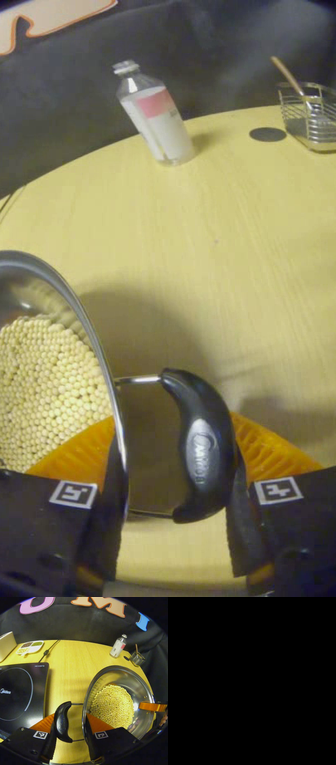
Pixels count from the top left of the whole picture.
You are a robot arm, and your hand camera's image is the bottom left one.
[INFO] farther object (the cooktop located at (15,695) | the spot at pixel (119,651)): The spot at pixel (119,651)
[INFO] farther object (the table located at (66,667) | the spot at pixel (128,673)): The table located at (66,667)
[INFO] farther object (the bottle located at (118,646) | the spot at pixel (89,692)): The bottle located at (118,646)
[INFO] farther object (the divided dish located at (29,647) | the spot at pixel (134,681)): The divided dish located at (29,647)
